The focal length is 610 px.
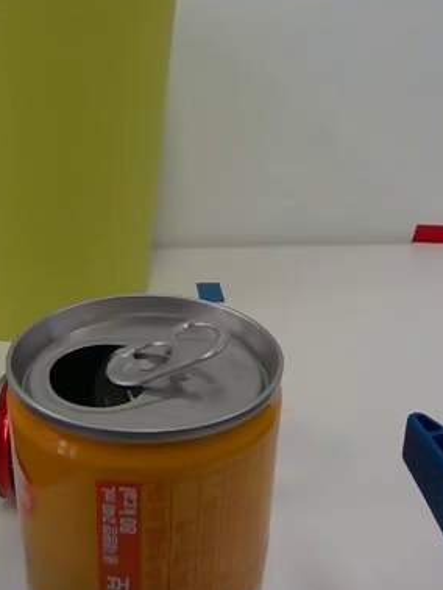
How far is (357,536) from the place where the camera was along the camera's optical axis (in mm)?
261

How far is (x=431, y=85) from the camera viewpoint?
0.553 metres

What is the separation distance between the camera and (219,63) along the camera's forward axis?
0.509m

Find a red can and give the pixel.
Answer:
(2, 442)

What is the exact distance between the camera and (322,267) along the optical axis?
0.541m

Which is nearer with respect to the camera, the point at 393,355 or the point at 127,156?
the point at 127,156

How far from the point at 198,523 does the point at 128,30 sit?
29.6 centimetres

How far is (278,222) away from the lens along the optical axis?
585 mm

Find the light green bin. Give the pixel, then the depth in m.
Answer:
(19, 136), 0.331 m

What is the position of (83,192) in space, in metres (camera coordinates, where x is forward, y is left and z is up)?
(0.362, 0.083, 0.062)

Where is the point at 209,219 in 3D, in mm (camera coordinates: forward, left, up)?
(571, 11, 71)

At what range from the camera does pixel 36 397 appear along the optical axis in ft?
0.351

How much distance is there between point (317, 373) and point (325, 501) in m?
0.111

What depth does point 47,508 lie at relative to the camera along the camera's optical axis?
0.346ft

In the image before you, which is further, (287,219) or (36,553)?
(287,219)

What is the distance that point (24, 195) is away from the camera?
13.72 inches

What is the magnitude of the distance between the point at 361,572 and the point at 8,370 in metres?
0.188

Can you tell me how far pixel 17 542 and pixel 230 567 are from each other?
16.1cm

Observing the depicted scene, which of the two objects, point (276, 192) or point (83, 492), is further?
point (276, 192)
